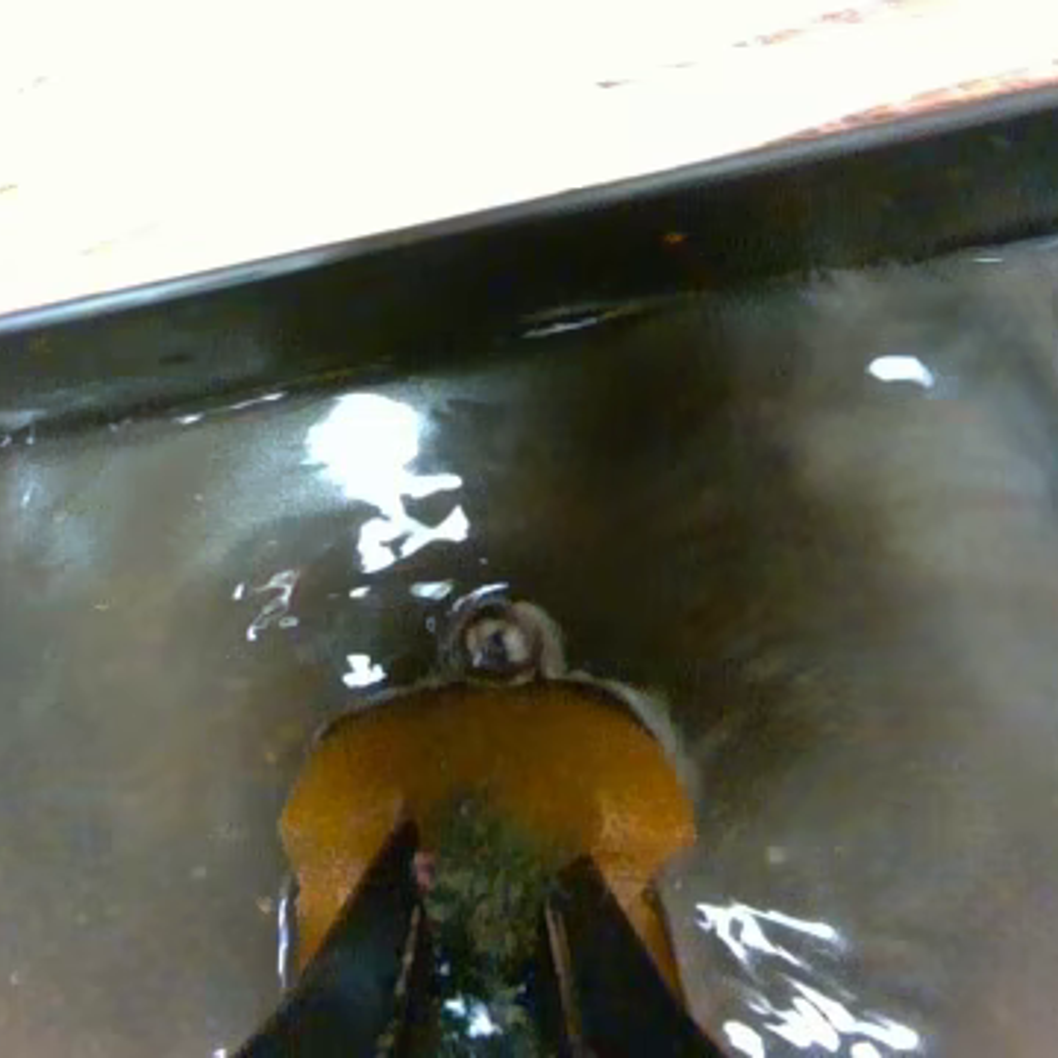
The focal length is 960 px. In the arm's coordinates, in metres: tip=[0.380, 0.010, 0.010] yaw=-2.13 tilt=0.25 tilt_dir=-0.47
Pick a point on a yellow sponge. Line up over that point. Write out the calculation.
Yellow sponge: at (483, 777)
Spot straight below the gripper: (477, 875)
Offset right in the picture ≈ 0.000 m
Offset up in the picture ≈ 0.013 m
Picture right, in the arm's axes = (cos(yaw), sin(yaw)) = (cos(-2.13), sin(-2.13)) = (-0.531, -0.848)
Picture up, in the arm's axes = (-sin(yaw), cos(yaw)) = (0.848, -0.531)
Move = offset right × picture right + offset up × picture up = 0.000 × (-0.531, -0.848) + 0.013 × (0.848, -0.531) = (0.011, -0.007) m
New position = tip + move = (0.380, 0.010) + (0.011, -0.007) = (0.391, 0.003) m
Distance to move = √(0.011² + (-0.007)²) = 0.013 m
Lined up before the move (within 0.02 m)? 0.013 < 0.02, so yes
